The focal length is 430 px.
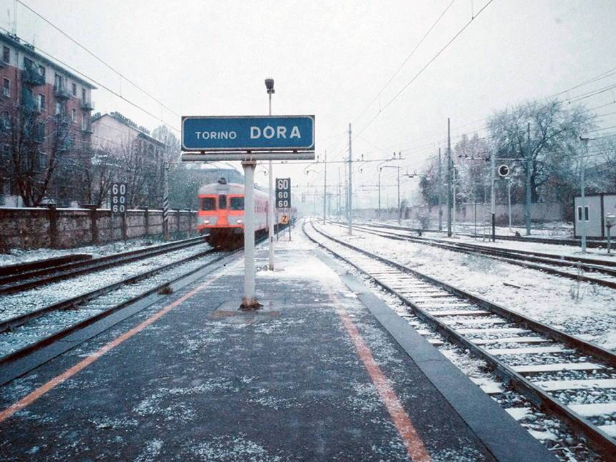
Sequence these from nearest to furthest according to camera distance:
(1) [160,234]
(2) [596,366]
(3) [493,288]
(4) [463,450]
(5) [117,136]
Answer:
1. (4) [463,450]
2. (2) [596,366]
3. (3) [493,288]
4. (1) [160,234]
5. (5) [117,136]

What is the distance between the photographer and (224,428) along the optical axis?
10.8ft

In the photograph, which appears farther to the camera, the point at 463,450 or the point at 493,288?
the point at 493,288

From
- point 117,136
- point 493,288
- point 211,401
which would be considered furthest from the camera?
point 117,136

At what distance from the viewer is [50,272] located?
12869 millimetres

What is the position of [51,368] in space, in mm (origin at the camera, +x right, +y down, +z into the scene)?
(-2810, 1513, 4596)

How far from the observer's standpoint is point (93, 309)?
7690 millimetres

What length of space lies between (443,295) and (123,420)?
7.22m

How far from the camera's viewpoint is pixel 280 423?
339 cm

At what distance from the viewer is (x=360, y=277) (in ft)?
39.5

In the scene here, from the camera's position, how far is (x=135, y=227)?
27.6m

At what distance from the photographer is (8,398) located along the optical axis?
382 centimetres

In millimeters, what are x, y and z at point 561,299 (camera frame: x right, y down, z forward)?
(4817, 1312, 8415)

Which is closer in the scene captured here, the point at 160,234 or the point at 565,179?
the point at 160,234

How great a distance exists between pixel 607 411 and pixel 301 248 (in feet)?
61.4

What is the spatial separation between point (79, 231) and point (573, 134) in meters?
49.5

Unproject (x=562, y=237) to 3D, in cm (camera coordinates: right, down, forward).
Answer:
(1632, 44, 2835)

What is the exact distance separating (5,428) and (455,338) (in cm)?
498

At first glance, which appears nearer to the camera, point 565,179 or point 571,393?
point 571,393

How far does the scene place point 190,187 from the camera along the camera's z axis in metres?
54.5

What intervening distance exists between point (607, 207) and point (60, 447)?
28.2 m

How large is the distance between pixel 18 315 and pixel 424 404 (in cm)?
644

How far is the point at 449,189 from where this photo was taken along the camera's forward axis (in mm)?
27923
